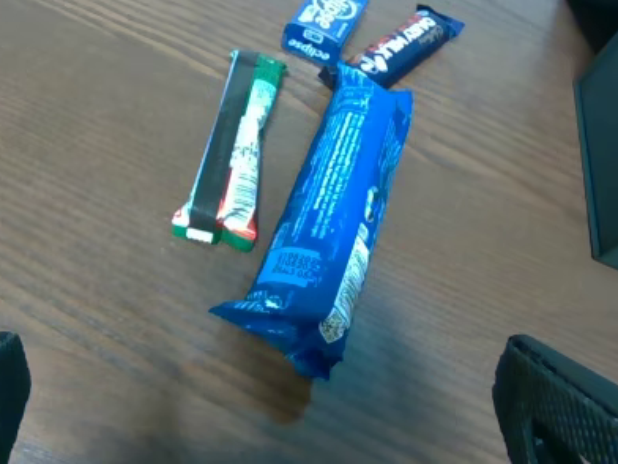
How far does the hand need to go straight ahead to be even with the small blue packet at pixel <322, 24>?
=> 27.8 centimeters in the pointing direction.
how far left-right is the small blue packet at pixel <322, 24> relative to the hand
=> Roughly 4.3 centimeters right.
